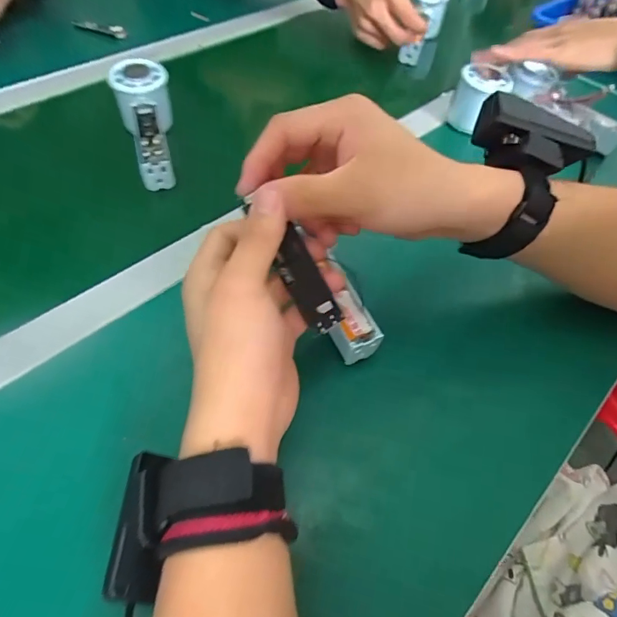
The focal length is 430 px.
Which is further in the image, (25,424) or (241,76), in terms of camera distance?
(241,76)

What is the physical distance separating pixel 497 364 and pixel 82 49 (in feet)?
2.309

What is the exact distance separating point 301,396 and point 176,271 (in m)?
0.169

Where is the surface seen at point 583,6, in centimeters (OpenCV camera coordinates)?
(46.6, -51.2, 72.6)

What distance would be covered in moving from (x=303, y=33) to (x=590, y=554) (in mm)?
764

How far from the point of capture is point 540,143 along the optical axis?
0.262 m

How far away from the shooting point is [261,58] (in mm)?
699

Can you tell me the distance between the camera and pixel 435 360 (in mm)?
348

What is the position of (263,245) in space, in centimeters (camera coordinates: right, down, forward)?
(-2.3, -3.2, 21.8)

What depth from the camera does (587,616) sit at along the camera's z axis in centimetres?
29.6

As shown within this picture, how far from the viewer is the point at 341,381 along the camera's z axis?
312mm

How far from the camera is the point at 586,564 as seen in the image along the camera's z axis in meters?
0.362

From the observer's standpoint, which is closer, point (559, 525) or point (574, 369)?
point (574, 369)

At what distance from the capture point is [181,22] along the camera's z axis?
2.493 feet

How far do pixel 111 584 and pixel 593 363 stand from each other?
352 millimetres

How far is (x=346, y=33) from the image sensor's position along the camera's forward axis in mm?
683

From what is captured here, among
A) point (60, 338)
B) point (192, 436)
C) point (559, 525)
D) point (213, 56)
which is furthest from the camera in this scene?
point (213, 56)

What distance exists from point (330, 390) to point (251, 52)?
24.41 inches

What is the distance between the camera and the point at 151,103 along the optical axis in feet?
1.475

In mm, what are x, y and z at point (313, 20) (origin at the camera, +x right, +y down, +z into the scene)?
(8, -455, 677)

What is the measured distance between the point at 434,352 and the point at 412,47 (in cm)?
47.5

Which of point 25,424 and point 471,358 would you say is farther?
point 471,358

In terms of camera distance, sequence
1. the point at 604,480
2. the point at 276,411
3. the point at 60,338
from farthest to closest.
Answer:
the point at 604,480 > the point at 60,338 > the point at 276,411
